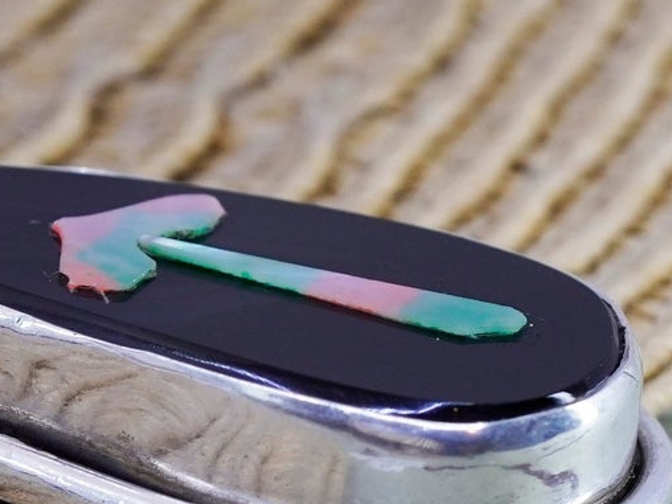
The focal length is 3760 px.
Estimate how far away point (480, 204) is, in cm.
16.6
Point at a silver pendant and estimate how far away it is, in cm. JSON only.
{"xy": [158, 364], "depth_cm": 14.0}
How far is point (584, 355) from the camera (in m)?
0.140
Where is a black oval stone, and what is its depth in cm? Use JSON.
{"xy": [222, 308], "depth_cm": 14.2}
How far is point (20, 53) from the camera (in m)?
0.178
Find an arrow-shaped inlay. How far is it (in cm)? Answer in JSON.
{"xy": [197, 214], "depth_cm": 14.7}
